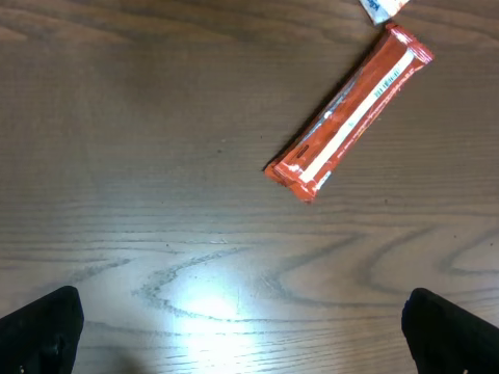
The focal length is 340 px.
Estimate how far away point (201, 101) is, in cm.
28.8
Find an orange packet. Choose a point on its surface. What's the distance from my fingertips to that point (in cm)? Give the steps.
Where the fingertips would meet: at (236, 307), depth ~ 9.5 cm
Orange packet: at (301, 169), depth ~ 29.6 cm
Forward = object depth - fingertip depth = 29.6 - 9.5 = 20.1 cm
Right of the fingertips ~ 5.5 cm
Down from the fingertips ~ -5.0 cm
Total distance = sqrt(forward**2 + right**2 + down**2) = sqrt(20.1**2 + 5.5**2 + (-5.0)**2) = 21.4 cm
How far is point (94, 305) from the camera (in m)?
0.288
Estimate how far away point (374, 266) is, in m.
0.342
